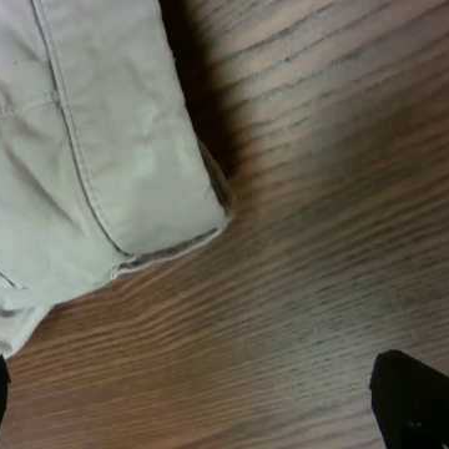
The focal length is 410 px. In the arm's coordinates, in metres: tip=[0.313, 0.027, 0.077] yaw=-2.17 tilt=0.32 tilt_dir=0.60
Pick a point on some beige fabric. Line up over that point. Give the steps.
Beige fabric: pixel (8, 97)
Spot straight below the gripper: (250, 245)
Gap right in the image ≈ -0.106 m
Gap up in the image ≈ 0.060 m
Image right, in the arm's axes = (cos(yaw), sin(yaw)) = (cos(-2.17), sin(-2.17)) = (-0.564, -0.826)
Image up, in the arm's axes = (-sin(yaw), cos(yaw)) = (0.826, -0.564)
Move = gap right × image right + gap up × image up = -0.106 × (-0.564, -0.826) + 0.060 × (0.826, -0.564) = (0.109, 0.054) m
Target = tip + move = (0.313, 0.027) + (0.109, 0.054) = (0.422, 0.081) m
Distance to move = √(0.109² + 0.054²) = 0.122 m
Lined up already (within 0.02 m)? 0.122 ≥ 0.02, so no
